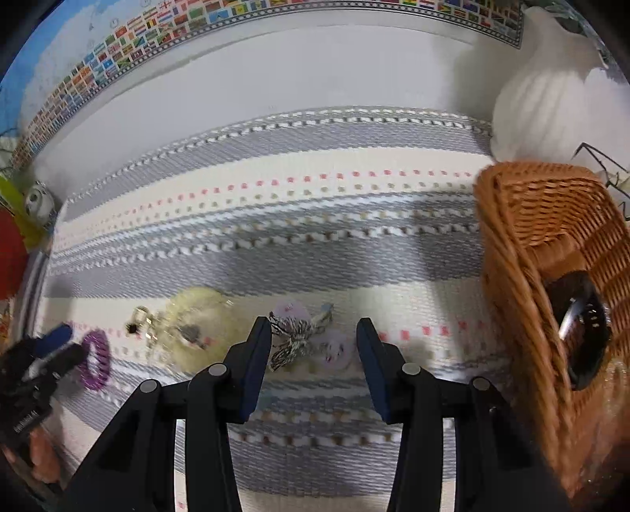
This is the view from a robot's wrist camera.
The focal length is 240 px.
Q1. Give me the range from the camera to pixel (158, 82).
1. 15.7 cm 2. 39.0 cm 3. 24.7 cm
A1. 1.

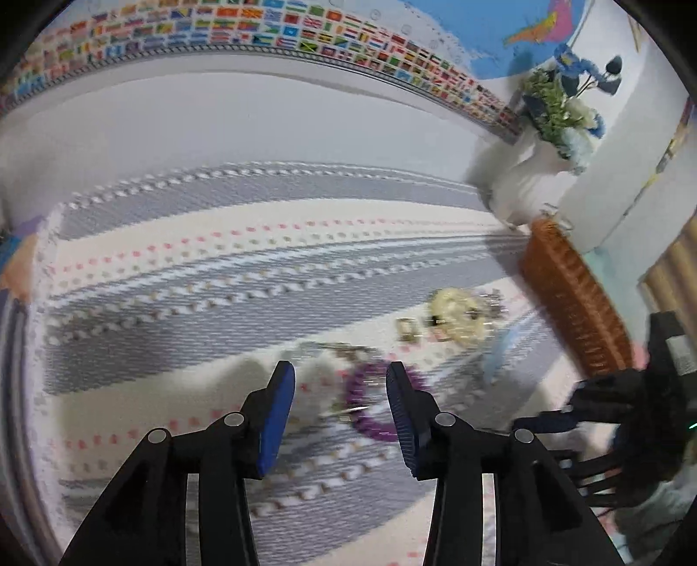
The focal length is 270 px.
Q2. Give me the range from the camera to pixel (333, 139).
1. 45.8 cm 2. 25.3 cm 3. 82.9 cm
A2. 2.

